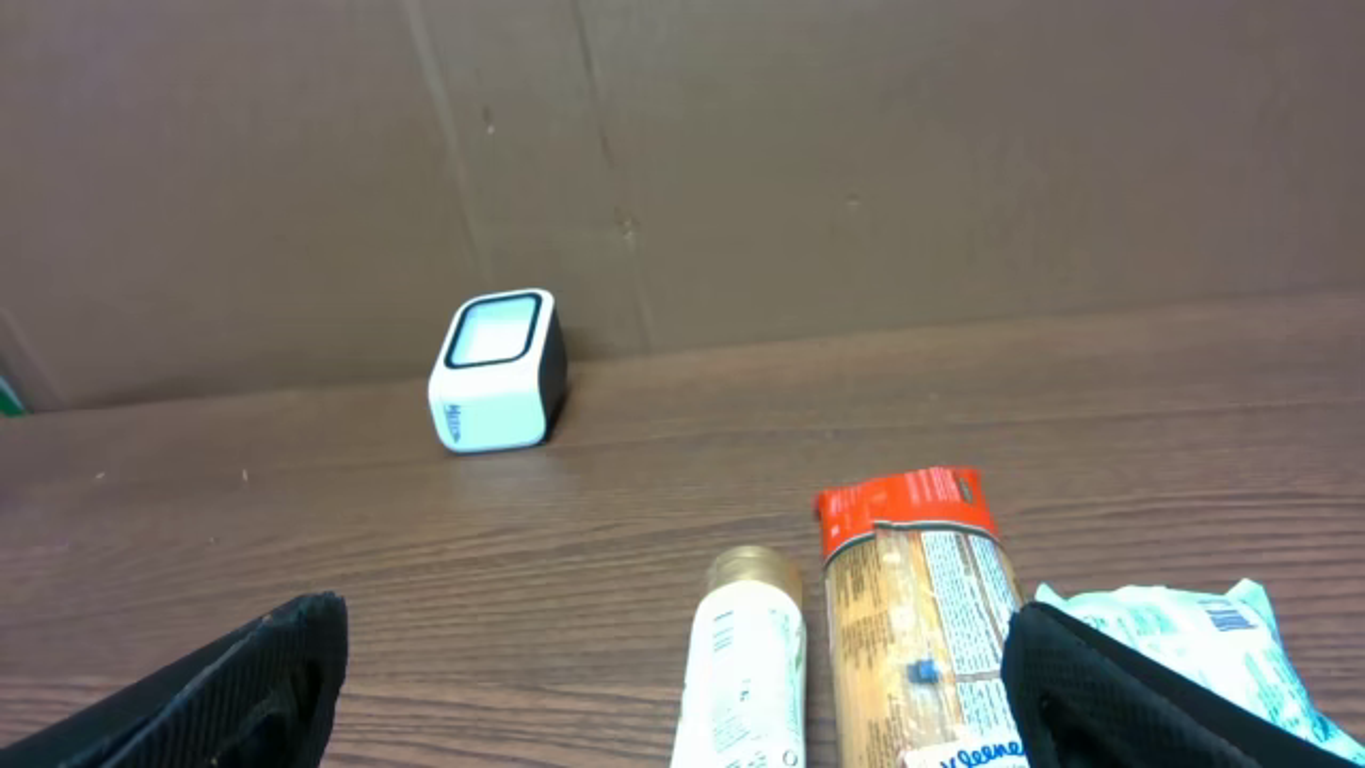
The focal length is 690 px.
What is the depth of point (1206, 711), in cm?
6.3
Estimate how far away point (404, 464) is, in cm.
54.9
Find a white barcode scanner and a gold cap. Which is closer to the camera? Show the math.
White barcode scanner: at (498, 368), depth ≈ 52.9 cm
Gold cap: at (756, 570), depth ≈ 29.9 cm
Compare the depths: 29.9 < 52.9
Closer: gold cap
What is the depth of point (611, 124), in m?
0.58
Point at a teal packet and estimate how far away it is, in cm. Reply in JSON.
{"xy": [1195, 636], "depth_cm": 25.4}
